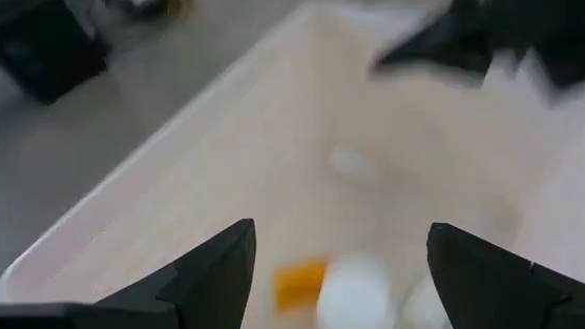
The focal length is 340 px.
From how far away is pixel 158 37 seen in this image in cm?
251.5

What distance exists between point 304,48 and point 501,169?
252mm

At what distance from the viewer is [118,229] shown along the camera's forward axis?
0.847 ft

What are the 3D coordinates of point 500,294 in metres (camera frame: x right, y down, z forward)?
(0.044, 0.027, 0.068)

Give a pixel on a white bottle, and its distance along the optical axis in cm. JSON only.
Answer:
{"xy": [352, 300], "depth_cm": 23.3}

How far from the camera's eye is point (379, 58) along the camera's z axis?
0.203 meters

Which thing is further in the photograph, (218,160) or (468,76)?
(218,160)

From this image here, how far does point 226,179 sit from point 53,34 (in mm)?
2318

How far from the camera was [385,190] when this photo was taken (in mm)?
429

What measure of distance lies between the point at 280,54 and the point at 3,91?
108.82 inches

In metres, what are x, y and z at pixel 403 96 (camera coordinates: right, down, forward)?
(0.125, -0.076, 0.376)

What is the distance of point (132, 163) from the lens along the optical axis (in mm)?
249

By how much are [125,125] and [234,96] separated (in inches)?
74.29

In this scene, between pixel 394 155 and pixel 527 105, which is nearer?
pixel 527 105

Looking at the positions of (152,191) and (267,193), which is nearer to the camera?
(152,191)

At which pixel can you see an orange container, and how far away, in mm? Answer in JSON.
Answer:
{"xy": [300, 281], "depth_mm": 351}

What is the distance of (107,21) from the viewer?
2735mm

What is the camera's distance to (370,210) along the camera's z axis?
0.415m

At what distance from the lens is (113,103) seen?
2.096 m
